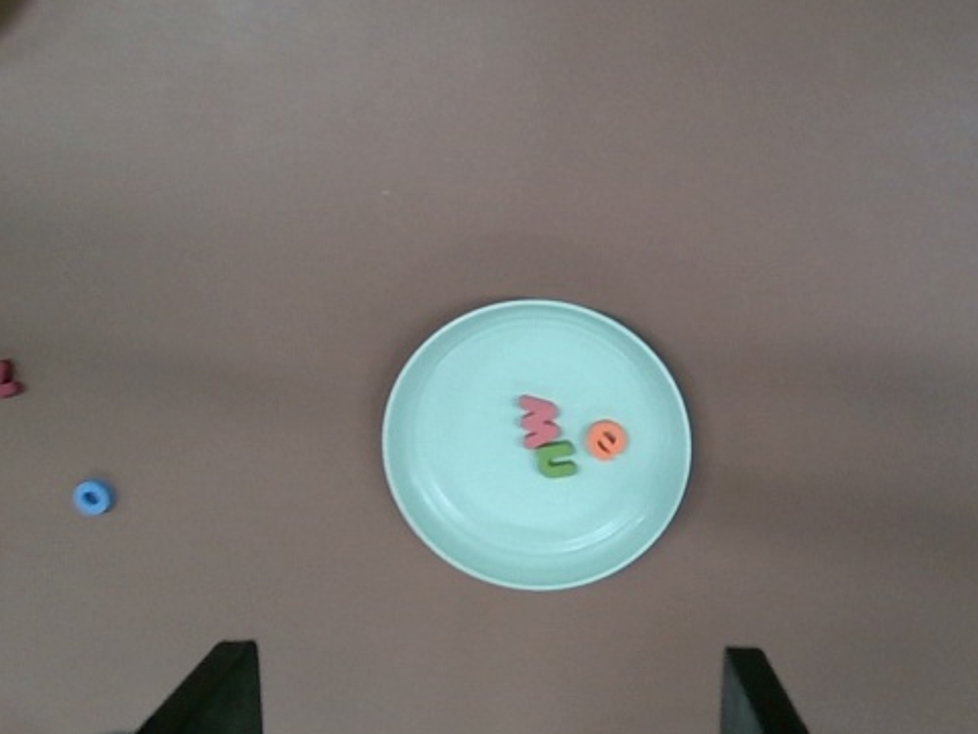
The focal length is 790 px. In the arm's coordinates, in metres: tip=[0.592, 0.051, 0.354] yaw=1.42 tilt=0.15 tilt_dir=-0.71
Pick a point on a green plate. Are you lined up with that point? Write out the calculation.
Green plate: pixel (454, 499)
Going straight down, the gripper lands at: (570, 339)
Offset right in the picture ~ -0.079 m
Offset up in the picture ~ -0.111 m
Picture right, in the arm's axes = (cos(yaw), sin(yaw)) = (cos(1.42), sin(1.42)) = (0.150, 0.989)
Picture up, in the arm's axes = (-sin(yaw), cos(yaw)) = (-0.989, 0.150)
Move = offset right * picture right + offset up * picture up = -0.079 * (0.150, 0.989) + (-0.111) * (-0.989, 0.150) = (0.098, -0.095) m
Target = tip + move = (0.592, 0.051) + (0.098, -0.095) = (0.690, -0.044) m
Distance to move = sqrt(0.098**2 + (-0.095)**2) = 0.136 m
Lined up (within 0.02 m)? 0.136 >= 0.02, so no
